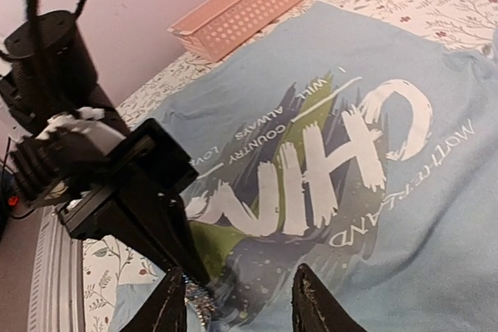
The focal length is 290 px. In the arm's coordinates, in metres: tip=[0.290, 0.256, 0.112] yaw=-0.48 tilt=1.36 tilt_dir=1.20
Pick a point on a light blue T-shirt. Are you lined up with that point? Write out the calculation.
Light blue T-shirt: at (344, 141)
Where the gripper would land if it went straight down: (321, 324)
Offset right in the image ≈ 0.053 m
Offset up in the image ≈ 0.153 m
Image right, in the arm's axes = (cos(yaw), sin(yaw)) = (cos(-0.48), sin(-0.48)) = (0.887, -0.462)
Image up, in the arm's axes = (-sin(yaw), cos(yaw)) = (0.462, 0.887)
Move = offset right × image right + offset up × image up = 0.053 × (0.887, -0.462) + 0.153 × (0.462, 0.887) = (0.118, 0.111) m
New position = tip + move = (0.290, 0.256) + (0.118, 0.111) = (0.408, 0.367) m
Length of the move = √(0.118² + 0.111²) = 0.162 m
Lined up (within 0.02 m)? 0.162 ≥ 0.02, so no
